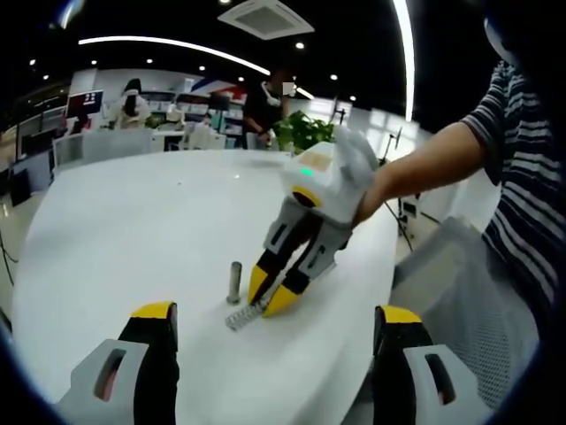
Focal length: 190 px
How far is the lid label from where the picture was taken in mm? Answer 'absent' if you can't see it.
absent

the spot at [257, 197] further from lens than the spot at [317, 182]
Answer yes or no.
Yes

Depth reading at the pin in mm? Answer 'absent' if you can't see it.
186

